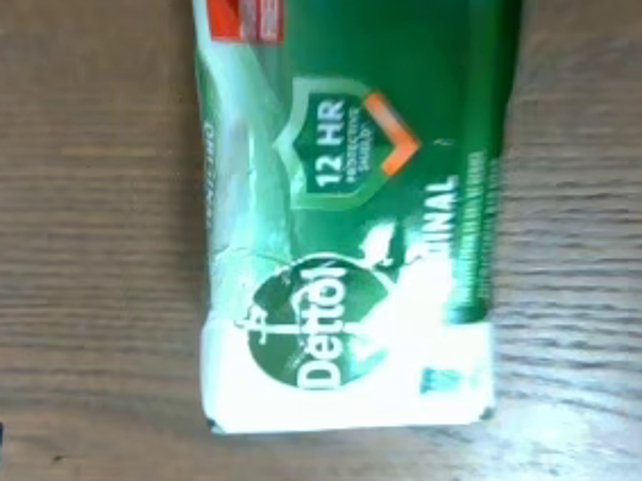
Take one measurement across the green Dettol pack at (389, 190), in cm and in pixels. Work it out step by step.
True size ≈ 4.9 cm
Edges: (207, 190), (497, 190)
Apparent size = 497 − 207 = 290 px
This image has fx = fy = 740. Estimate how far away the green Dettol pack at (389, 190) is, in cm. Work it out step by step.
Depth = focal length × true size ÷ apparent size = 740 × 4.9 ÷ 290 = 12.5 cm
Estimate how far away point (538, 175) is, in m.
0.15
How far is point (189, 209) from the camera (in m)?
0.15
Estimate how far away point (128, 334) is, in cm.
16.3
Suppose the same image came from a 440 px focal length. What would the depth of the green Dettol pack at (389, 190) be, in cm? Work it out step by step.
Depth = focal length × true size ÷ apparent size = 440 × 4.9 ÷ 290 = 7.4 cm
